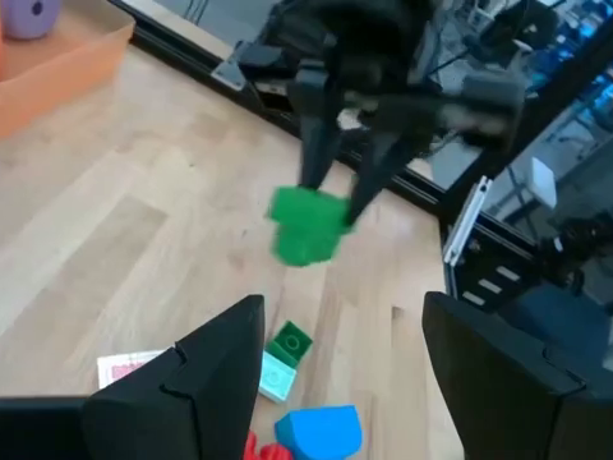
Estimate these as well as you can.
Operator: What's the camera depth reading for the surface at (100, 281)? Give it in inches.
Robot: 13.7 inches
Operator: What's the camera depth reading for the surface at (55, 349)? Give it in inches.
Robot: 11.7 inches
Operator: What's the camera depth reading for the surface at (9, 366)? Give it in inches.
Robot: 10.9 inches
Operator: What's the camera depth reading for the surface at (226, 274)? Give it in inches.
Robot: 16.5 inches
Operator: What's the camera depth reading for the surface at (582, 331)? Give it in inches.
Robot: 51.4 inches
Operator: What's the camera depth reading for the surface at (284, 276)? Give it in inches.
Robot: 17.8 inches
